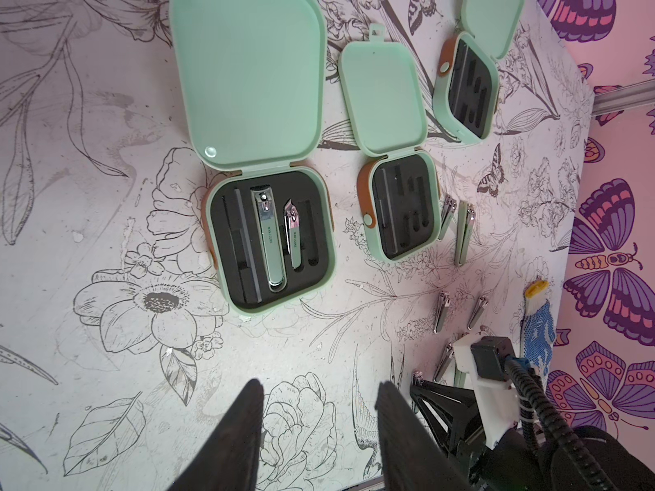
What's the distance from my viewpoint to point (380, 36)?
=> 29.4 cm
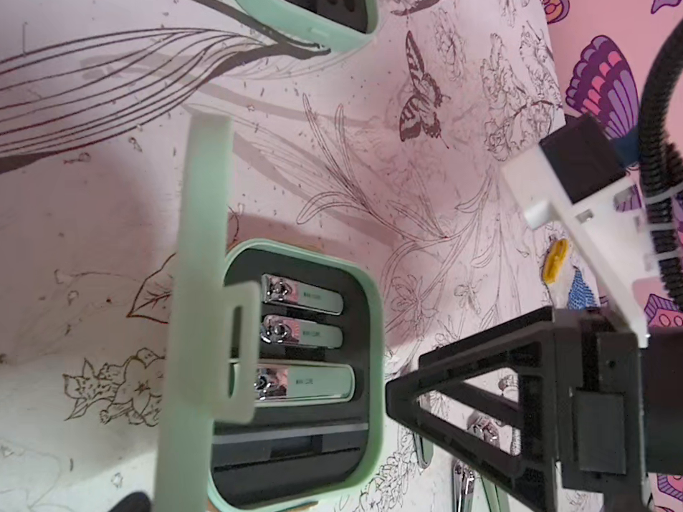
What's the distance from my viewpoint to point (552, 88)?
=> 59.7 cm
